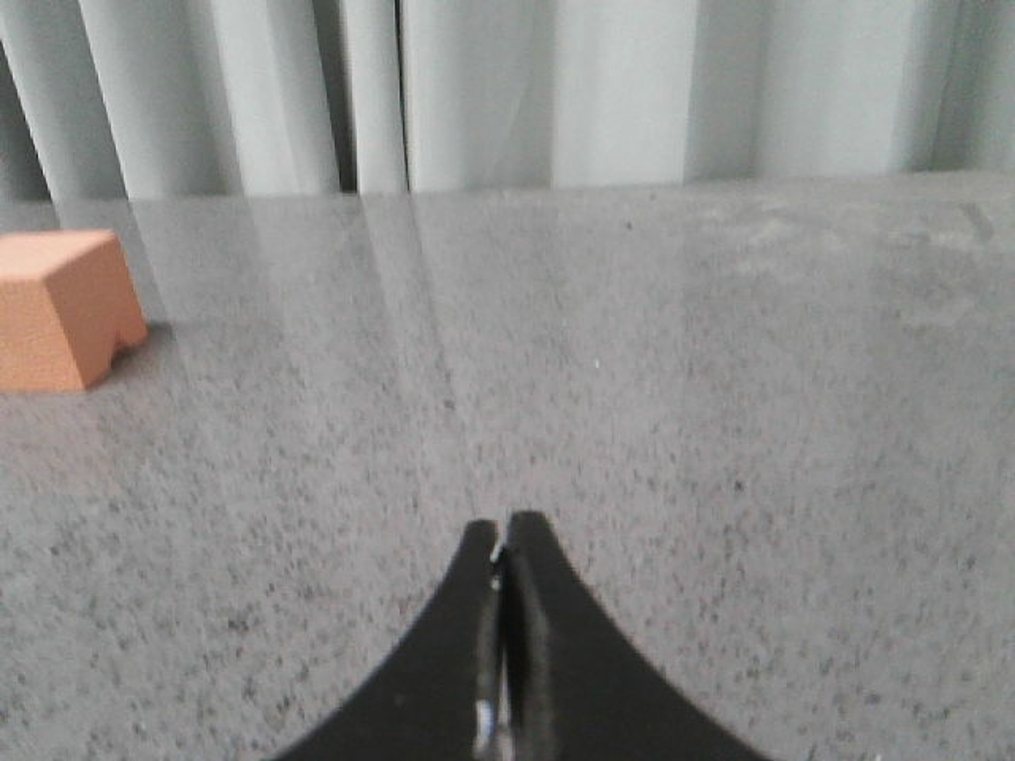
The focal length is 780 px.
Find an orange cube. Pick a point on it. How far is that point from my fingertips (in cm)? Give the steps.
Where the fingertips would meet: at (522, 576), depth ≈ 11.7 cm
Orange cube: at (62, 309), depth ≈ 35.3 cm
Ahead = object depth - fingertip depth = 35.3 - 11.7 = 23.6 cm
Right of the fingertips ≈ -20.0 cm
Down from the fingertips ≈ -5.5 cm
Total distance = √(ahead² + right² + down²) = √(23.6² + (-20.0)² + (-5.5)²) = 31.4 cm
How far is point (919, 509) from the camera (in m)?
0.259
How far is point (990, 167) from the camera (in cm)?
62.2
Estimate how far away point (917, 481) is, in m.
0.272
